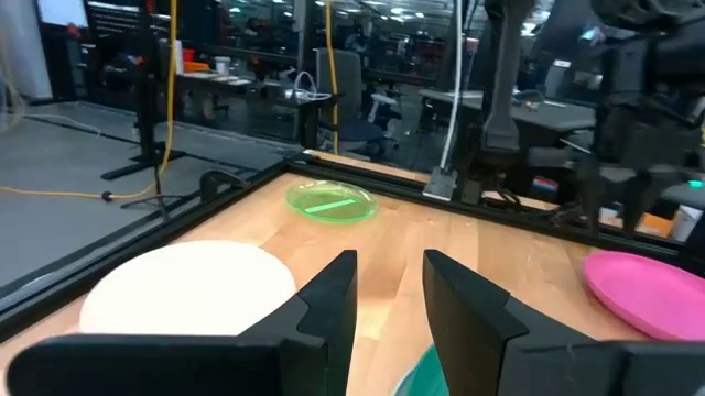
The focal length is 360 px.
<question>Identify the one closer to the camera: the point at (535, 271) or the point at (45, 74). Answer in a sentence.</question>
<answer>In the depth comparison of the point at (535, 271) and the point at (45, 74), the closer one is the point at (535, 271).</answer>
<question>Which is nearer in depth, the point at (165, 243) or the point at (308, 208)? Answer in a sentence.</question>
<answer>Looking at the point at (165, 243) and the point at (308, 208), the camera sits closer to the point at (165, 243).</answer>
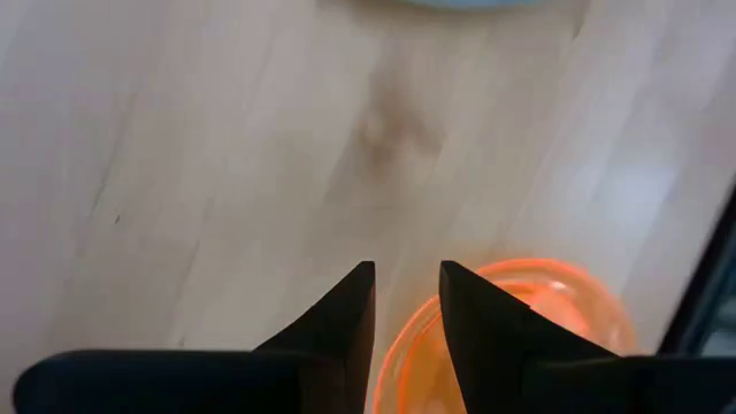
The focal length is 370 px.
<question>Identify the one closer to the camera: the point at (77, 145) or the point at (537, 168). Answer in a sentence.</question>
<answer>In the depth comparison of the point at (77, 145) and the point at (537, 168), the closer one is the point at (77, 145).</answer>
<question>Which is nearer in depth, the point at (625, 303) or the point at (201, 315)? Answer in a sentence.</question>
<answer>Looking at the point at (625, 303) and the point at (201, 315), the camera sits closer to the point at (201, 315).</answer>
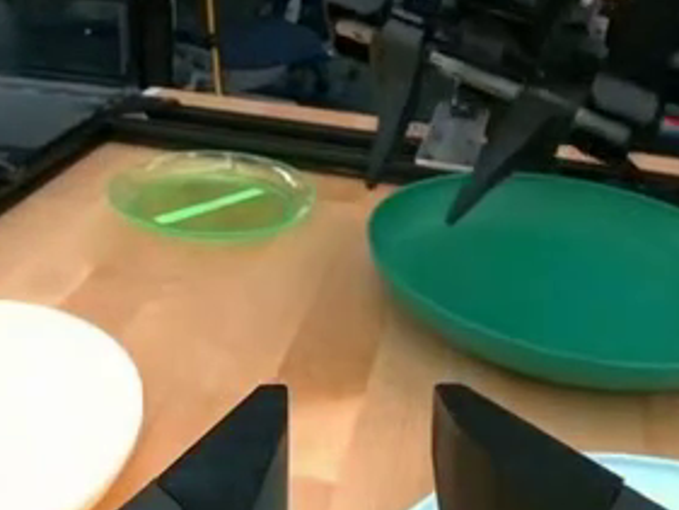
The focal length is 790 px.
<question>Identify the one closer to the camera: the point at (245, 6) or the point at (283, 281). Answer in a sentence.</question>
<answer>In the depth comparison of the point at (245, 6) and the point at (283, 281), the closer one is the point at (283, 281).</answer>
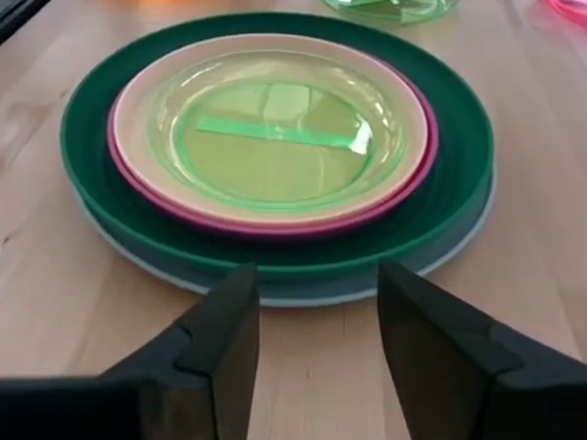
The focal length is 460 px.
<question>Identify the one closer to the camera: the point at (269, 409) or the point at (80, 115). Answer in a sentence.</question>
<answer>In the depth comparison of the point at (269, 409) and the point at (80, 115), the closer one is the point at (269, 409).</answer>
